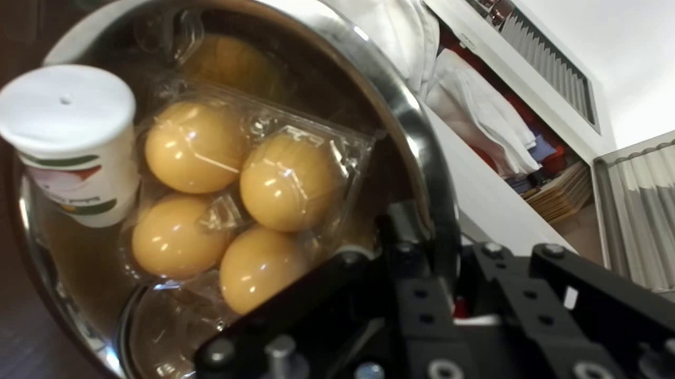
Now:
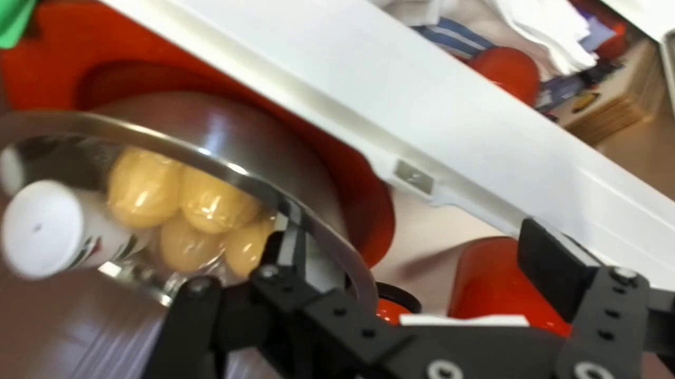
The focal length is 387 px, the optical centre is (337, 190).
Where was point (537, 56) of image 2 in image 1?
[496, 156]
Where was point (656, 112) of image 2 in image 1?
[580, 208]
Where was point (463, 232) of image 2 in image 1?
hidden
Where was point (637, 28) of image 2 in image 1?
[574, 150]
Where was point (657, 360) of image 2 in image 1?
on the gripper
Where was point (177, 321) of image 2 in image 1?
on the gripper
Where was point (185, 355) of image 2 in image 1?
on the gripper
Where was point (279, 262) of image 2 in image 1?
on the gripper
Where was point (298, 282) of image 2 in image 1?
on the gripper
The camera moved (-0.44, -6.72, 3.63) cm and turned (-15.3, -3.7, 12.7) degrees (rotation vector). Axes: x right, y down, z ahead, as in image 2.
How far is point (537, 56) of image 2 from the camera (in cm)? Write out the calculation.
Match in image 1: (496, 156)
Lens distortion: small
Corrected for the turn = (496, 156) rotated by (15.3, 3.7, -12.7) degrees = (515, 3)
Disparity in y = 3 − 56 = -53 px
Pixels from centre = 3 − 190 = -187 px
Depth = (focal length × move down − pixels from centre × move ahead) ÷ disparity = (387 × (-6.72) − (-187) × 3.63) ÷ (-53) = (-2600.64 − (-678.81)) ÷ (-53) = -1921.83 ÷ (-53) = 36.3 cm
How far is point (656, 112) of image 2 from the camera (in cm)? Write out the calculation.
Match in image 1: (580, 208)
Lens distortion: small
Corrected for the turn = (580, 208) rotated by (15.3, 3.7, -12.7) degrees = (614, 40)
Disparity in y = 40 − 112 = -72 px
Pixels from centre = 40 − 190 = -150 px
Depth = (focal length × move down − pixels from centre × move ahead) ÷ disparity = (387 × (-6.72) − (-150) × 3.63) ÷ (-72) = (-2600.64 − (-544.5)) ÷ (-72) = -2056.14 ÷ (-72) = 28.6 cm
